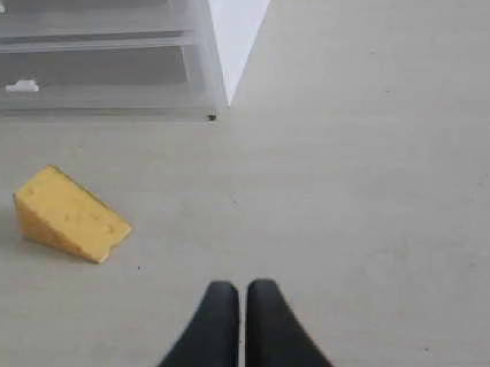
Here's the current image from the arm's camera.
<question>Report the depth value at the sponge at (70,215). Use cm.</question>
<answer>36.3cm</answer>
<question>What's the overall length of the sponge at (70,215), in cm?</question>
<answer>6.9cm</answer>
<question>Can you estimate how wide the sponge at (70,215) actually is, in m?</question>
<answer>0.046m</answer>
